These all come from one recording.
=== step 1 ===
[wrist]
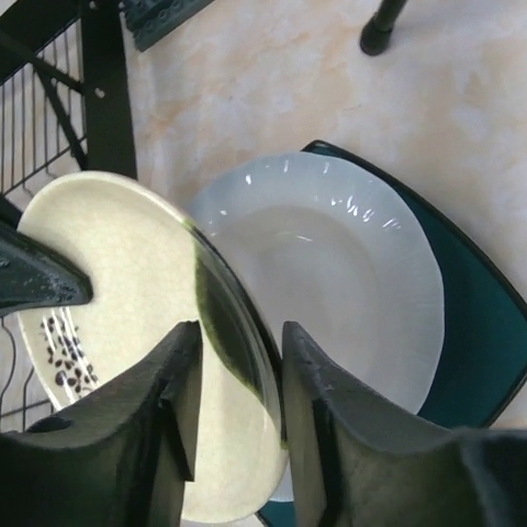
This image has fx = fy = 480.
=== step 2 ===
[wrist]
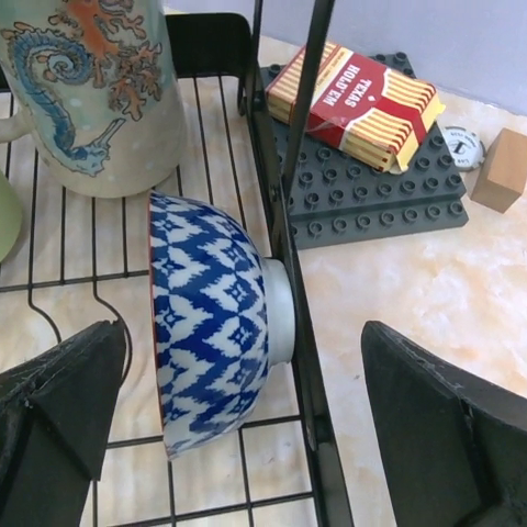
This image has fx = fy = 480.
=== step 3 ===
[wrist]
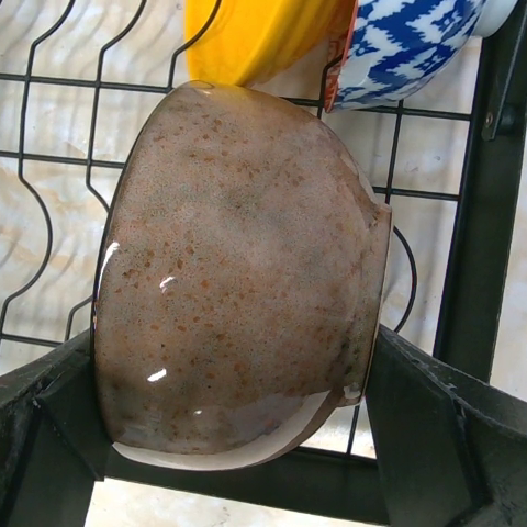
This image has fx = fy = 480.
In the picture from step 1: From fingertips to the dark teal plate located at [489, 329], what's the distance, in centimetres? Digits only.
13.3

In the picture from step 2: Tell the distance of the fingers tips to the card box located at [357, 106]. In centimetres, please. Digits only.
20.8

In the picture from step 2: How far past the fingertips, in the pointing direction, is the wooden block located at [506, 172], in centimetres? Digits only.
16.8

